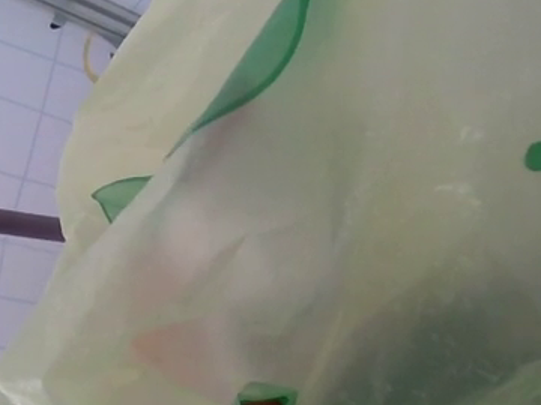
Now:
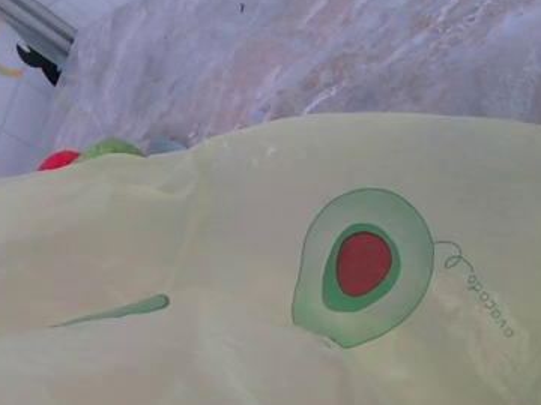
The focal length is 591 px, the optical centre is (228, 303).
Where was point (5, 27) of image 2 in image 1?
[97, 39]
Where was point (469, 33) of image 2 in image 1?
out of view
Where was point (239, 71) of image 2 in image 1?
hidden
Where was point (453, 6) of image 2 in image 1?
out of view
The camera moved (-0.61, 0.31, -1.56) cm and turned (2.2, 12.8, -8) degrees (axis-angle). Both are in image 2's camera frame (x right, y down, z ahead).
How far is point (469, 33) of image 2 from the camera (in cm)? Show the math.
Same point in image 1: out of view, so can't triangulate
Depth ≈ 31.0 cm
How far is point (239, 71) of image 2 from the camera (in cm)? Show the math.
Same point in image 1: hidden, so can't triangulate
Depth ≈ 45.9 cm
